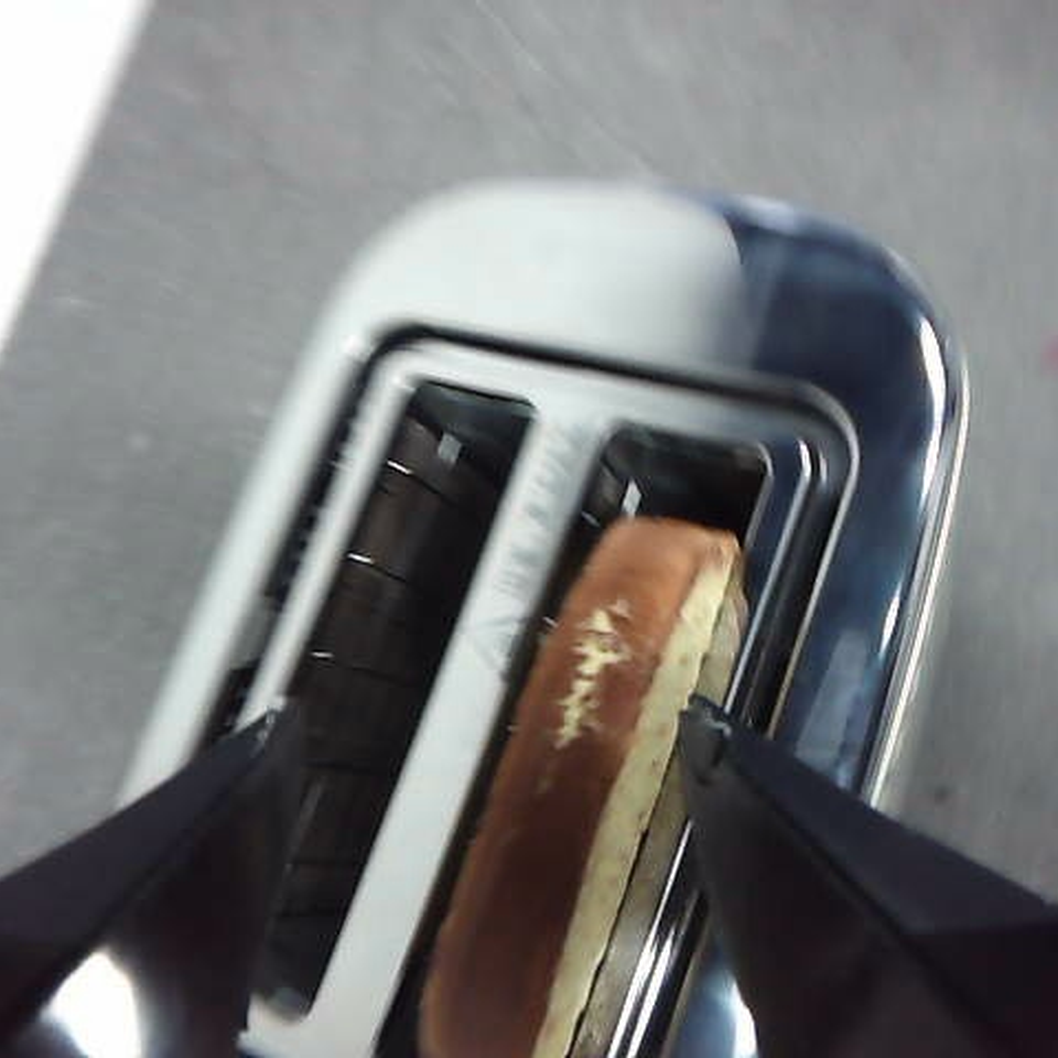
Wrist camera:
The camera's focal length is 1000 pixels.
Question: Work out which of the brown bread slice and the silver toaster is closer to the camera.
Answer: The brown bread slice

